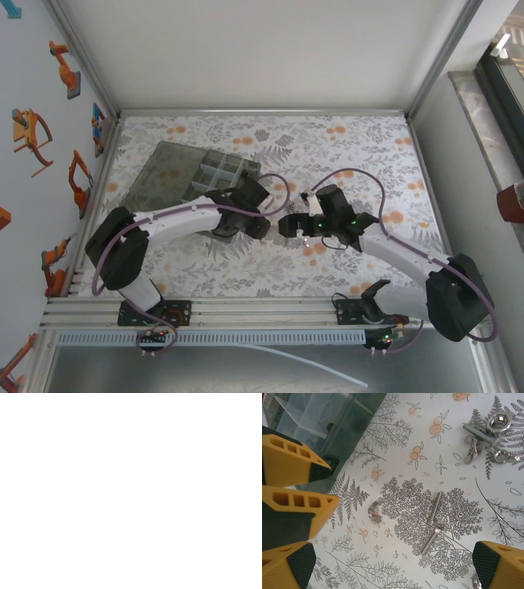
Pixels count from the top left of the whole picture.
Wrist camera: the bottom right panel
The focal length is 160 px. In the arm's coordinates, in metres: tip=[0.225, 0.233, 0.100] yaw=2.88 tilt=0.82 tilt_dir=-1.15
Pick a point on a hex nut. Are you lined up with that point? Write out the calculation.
Hex nut: pixel (499, 423)
Spot straight below the gripper: (439, 534)
Offset right in the image ~ 0.058 m
Offset up in the image ~ 0.100 m
Image right, in the arm's axes = (cos(yaw), sin(yaw)) = (cos(2.88), sin(2.88)) = (-0.966, 0.259)
Image up, in the arm's axes = (-sin(yaw), cos(yaw)) = (-0.259, -0.966)
Move = offset right * image right + offset up * image up = 0.058 * (-0.966, 0.259) + 0.100 * (-0.259, -0.966) = (-0.082, -0.082) m
Goal = tip + move = (0.225, 0.233) + (-0.082, -0.082) = (0.143, 0.151) m
Distance to move = sqrt((-0.082)**2 + (-0.082)**2) = 0.116 m
Lined up (within 0.02 m)? 0.116 >= 0.02, so no
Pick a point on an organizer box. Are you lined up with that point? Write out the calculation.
Organizer box: pixel (324, 417)
Spot straight below the gripper: (439, 534)
Offset right in the image ~ -0.159 m
Offset up in the image ~ 0.165 m
Image right, in the arm's axes = (cos(yaw), sin(yaw)) = (cos(2.88), sin(2.88)) = (-0.966, 0.259)
Image up, in the arm's axes = (-sin(yaw), cos(yaw)) = (-0.259, -0.966)
Move = offset right * image right + offset up * image up = -0.159 * (-0.966, 0.259) + 0.165 * (-0.259, -0.966) = (0.111, -0.201) m
Goal = tip + move = (0.225, 0.233) + (0.111, -0.201) = (0.336, 0.032) m
Distance to move = sqrt(0.111**2 + (-0.201)**2) = 0.230 m
Lined up (within 0.02 m)? 0.230 >= 0.02, so no
